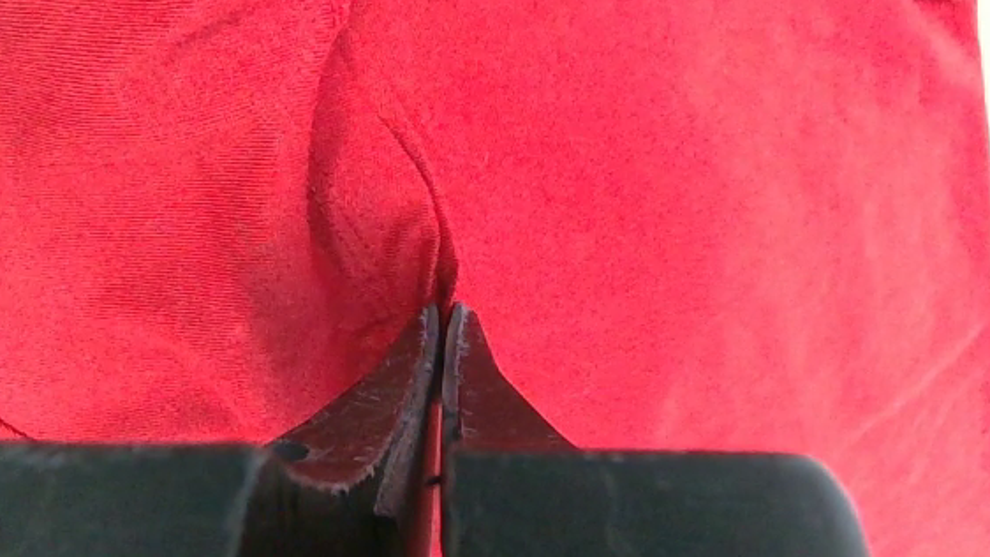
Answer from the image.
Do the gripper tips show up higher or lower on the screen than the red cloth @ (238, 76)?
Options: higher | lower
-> lower
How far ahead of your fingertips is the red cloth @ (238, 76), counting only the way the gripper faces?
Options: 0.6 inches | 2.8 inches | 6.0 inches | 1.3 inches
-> 1.3 inches
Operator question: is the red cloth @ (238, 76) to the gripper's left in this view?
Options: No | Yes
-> Yes
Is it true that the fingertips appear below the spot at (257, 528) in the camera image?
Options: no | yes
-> no
